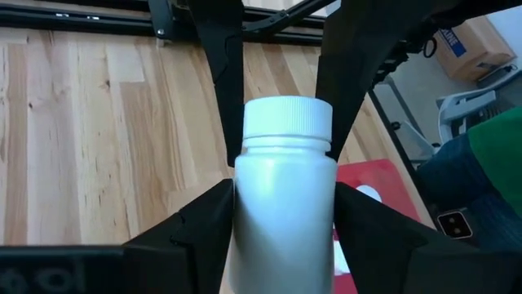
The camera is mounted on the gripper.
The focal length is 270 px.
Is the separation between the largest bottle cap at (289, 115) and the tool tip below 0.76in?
No.

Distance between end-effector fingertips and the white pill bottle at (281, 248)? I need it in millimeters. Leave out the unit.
24

